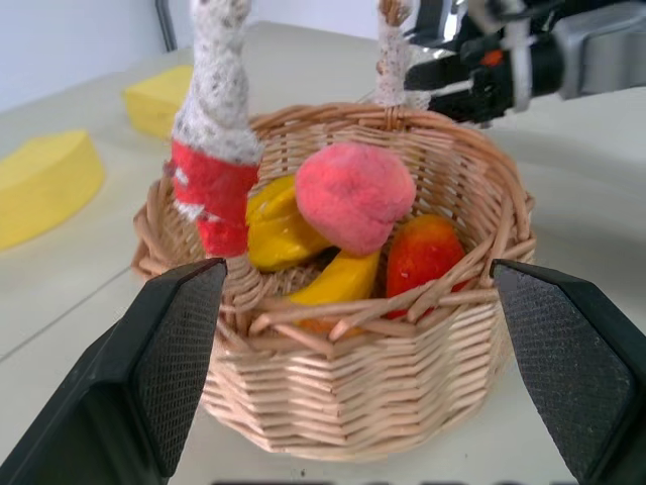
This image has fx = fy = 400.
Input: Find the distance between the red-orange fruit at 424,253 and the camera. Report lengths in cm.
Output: 22.6 cm
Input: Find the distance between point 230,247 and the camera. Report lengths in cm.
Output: 12.4 cm
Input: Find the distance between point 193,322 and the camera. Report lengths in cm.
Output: 8.0 cm
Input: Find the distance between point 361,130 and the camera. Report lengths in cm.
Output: 28.0 cm
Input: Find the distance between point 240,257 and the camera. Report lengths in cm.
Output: 12.8 cm
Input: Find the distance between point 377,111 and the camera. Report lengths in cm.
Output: 26.7 cm
